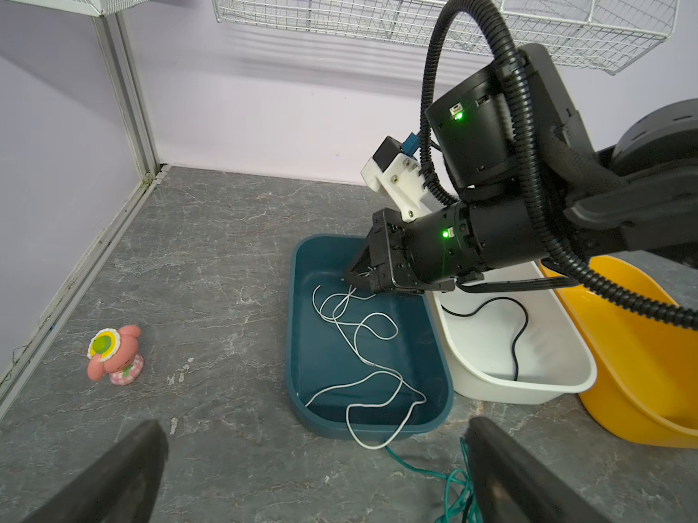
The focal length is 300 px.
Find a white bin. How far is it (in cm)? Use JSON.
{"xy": [554, 357], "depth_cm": 37.5}
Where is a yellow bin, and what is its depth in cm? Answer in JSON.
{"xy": [662, 394], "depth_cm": 38.2}
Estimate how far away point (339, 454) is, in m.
0.306
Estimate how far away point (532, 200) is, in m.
0.173
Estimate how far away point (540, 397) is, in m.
0.326
